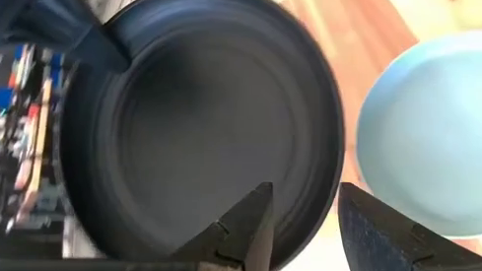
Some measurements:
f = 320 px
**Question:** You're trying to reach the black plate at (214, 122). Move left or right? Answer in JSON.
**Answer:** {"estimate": "left"}

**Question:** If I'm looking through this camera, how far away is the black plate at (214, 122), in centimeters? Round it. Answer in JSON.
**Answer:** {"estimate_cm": 22}

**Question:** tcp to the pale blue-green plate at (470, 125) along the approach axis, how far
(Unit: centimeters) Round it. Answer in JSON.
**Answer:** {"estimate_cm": 18}

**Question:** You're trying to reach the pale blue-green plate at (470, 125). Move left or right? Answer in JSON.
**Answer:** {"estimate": "right"}

